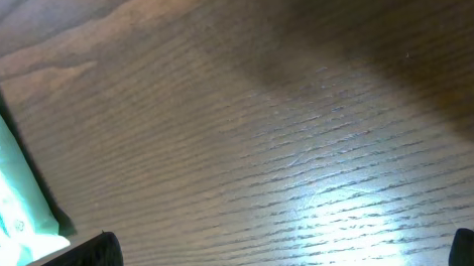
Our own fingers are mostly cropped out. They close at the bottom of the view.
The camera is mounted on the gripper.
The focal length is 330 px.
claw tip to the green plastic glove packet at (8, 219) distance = 9 inches.
